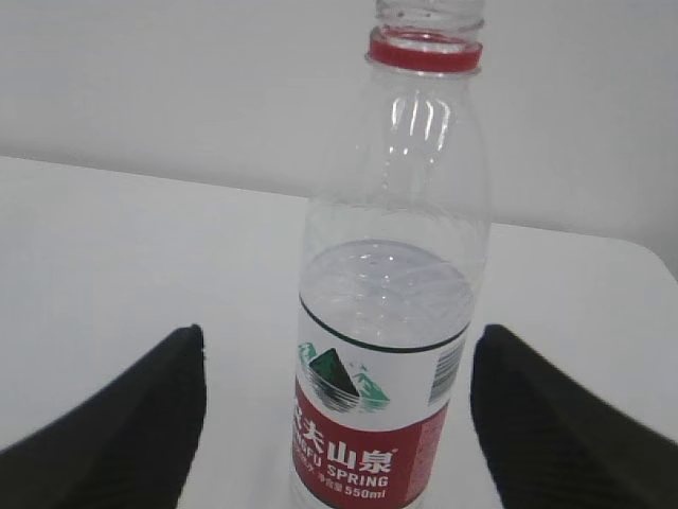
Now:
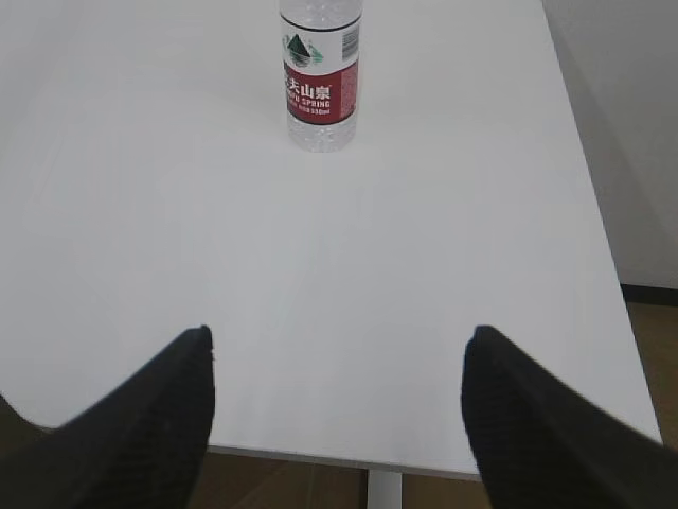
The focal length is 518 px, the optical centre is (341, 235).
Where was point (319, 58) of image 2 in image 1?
[379, 401]
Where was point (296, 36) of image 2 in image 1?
[331, 352]
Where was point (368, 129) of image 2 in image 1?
[444, 495]
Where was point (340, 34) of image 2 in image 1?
[432, 357]
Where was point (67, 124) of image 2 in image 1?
out of view
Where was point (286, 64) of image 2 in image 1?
[301, 391]
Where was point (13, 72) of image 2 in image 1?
out of view
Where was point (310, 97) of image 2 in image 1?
[348, 466]
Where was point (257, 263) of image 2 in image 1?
out of view
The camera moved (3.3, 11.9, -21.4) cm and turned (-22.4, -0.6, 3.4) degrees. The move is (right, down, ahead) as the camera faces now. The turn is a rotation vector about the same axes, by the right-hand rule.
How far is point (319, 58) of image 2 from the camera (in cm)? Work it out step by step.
Same point in image 1: (379, 401)
Lens distortion: small
Corrected for the turn = (379, 401) rotated by (22.4, 0.6, -3.4) degrees = (386, 191)
Disparity in y = 191 - 58 = 133 px
Pixels from centre = 191 - 235 = -44 px
Depth = (focal length * move down - pixels from centre * move ahead) / disparity = (518 * 11.9 - (-44) * (-21.4)) / 133 = (6164.2 - 941.6) / 133 = 5222.6 / 133 = 39.3 cm
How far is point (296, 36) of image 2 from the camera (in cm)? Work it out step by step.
Same point in image 1: (331, 352)
Lens distortion: small
Corrected for the turn = (331, 352) rotated by (22.4, 0.6, -3.4) degrees = (337, 147)
Disparity in y = 147 - 36 = 111 px
Pixels from centre = 147 - 235 = -88 px
Depth = (focal length * move down - pixels from centre * move ahead) / disparity = (518 * 11.9 - (-88) * (-21.4)) / 111 = (6164.2 - 1883.2) / 111 = 4281 / 111 = 38.6 cm
